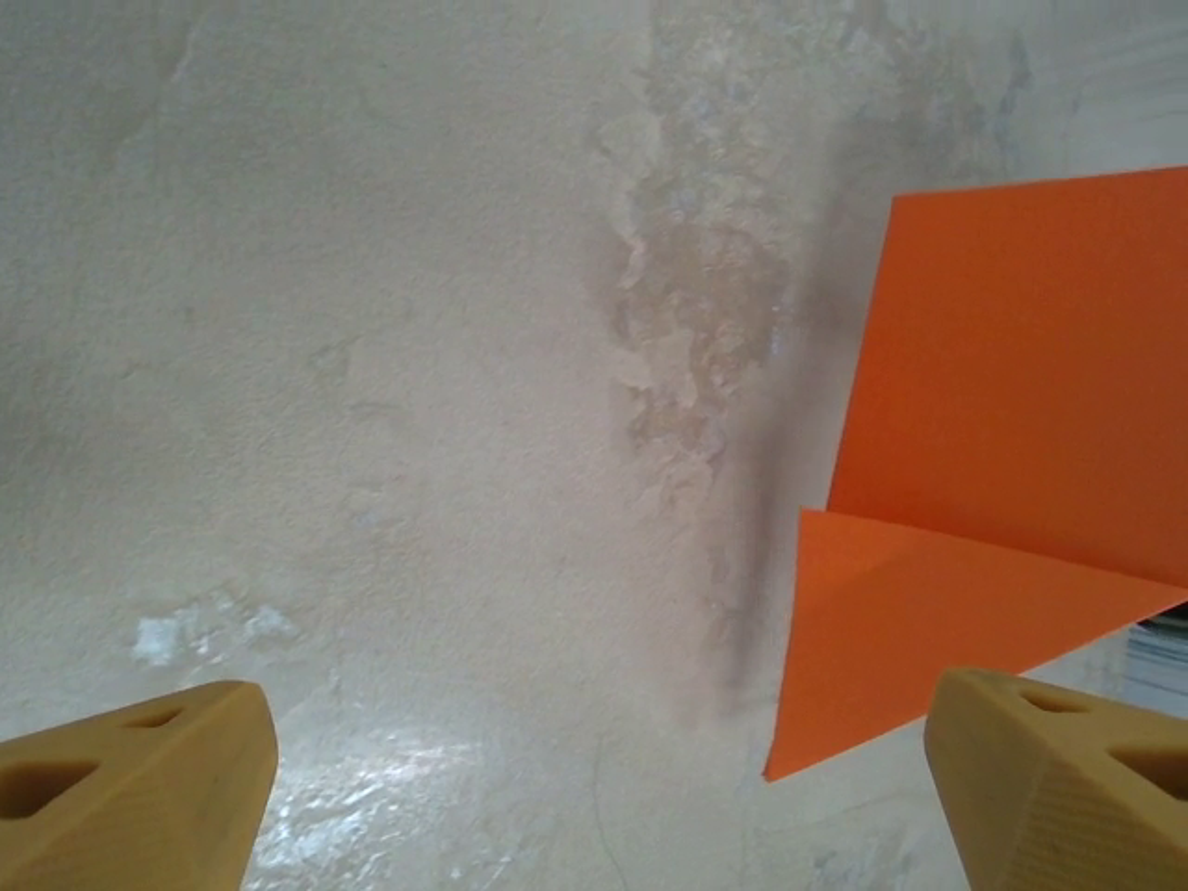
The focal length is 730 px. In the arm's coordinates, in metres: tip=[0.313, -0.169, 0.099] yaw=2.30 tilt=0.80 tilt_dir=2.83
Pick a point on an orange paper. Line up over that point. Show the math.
Orange paper: pixel (1008, 500)
Going straight down, the gripper lands at: (334, 574)
Gap right in the picture ≈ 0.172 m
Gap up in the picture ≈ 0.007 m
Picture right, in the arm's axes = (cos(yaw), sin(yaw)) = (cos(2.30), sin(2.30)) = (-0.666, 0.746)
Picture up, in the arm's axes = (-sin(yaw), cos(yaw)) = (-0.746, -0.666)
Move = gap right × picture right + gap up × picture up = 0.172 × (-0.666, 0.746) + 0.007 × (-0.746, -0.666) = (-0.120, 0.124) m
Goal = tip + move = (0.313, -0.169) + (-0.120, 0.124) = (0.193, -0.045) m
Length of the move = √((-0.120)² + 0.124²) = 0.173 m
Lined up before the move (within 0.02 m)? 0.173 ≥ 0.02, so no
